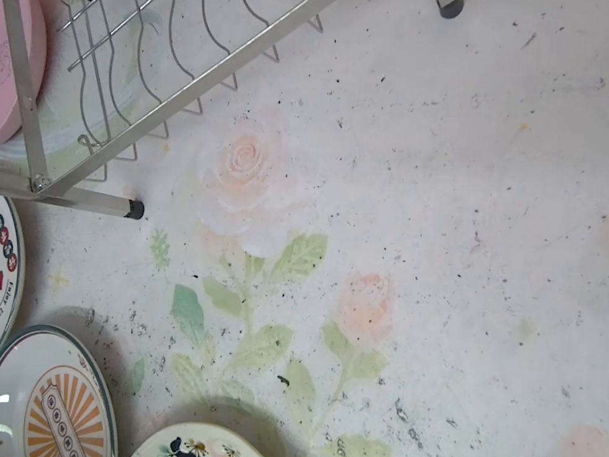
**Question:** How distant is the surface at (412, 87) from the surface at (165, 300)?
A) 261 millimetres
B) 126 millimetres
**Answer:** A) 261 millimetres

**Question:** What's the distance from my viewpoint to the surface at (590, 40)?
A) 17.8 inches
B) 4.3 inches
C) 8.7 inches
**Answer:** C) 8.7 inches

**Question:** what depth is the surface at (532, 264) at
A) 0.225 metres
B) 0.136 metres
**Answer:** A) 0.225 metres

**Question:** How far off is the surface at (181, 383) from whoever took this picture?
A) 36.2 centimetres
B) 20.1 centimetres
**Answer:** A) 36.2 centimetres

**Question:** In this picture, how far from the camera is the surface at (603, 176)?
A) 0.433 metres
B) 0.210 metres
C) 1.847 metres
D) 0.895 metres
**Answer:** B) 0.210 metres

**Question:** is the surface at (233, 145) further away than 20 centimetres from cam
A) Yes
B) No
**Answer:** A) Yes

